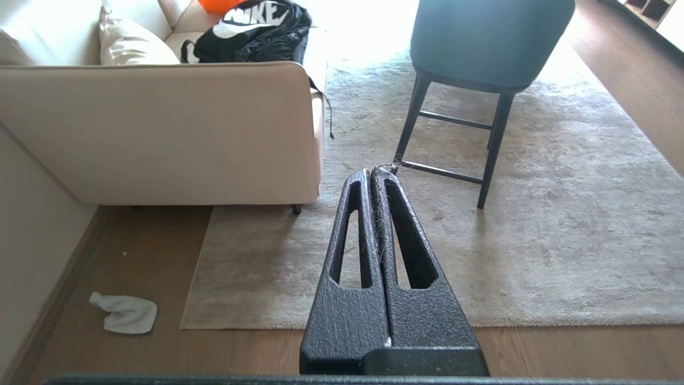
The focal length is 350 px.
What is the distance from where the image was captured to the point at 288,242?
4.139ft

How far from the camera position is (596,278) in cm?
117.1

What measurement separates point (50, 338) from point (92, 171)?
1.738ft

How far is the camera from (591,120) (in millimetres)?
1674

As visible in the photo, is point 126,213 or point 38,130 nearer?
point 38,130

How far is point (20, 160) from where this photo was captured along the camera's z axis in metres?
0.98

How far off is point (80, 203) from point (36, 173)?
19.3 cm

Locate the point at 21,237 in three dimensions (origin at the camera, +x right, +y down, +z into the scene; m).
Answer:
(-0.926, 0.119, 0.988)

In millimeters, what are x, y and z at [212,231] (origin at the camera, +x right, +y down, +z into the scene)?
(-491, 133, 1292)

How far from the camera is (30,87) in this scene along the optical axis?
832 mm

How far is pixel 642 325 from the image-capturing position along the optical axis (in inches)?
42.74

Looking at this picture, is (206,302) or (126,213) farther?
(126,213)

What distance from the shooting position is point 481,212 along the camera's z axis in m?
1.34

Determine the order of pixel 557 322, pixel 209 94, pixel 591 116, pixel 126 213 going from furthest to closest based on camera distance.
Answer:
pixel 591 116 → pixel 126 213 → pixel 557 322 → pixel 209 94

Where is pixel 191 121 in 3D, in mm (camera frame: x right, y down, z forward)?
(-404, -199, 912)

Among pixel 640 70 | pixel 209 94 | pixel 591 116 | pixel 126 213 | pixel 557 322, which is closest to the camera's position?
pixel 209 94

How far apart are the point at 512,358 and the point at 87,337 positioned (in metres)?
1.30

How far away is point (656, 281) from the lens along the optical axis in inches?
46.27

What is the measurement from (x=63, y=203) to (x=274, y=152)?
0.75 metres

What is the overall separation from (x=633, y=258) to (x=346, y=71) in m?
1.56

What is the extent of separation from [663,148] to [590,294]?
95.4cm

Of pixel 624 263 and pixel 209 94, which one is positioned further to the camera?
pixel 624 263

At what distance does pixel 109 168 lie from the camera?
1.05 meters
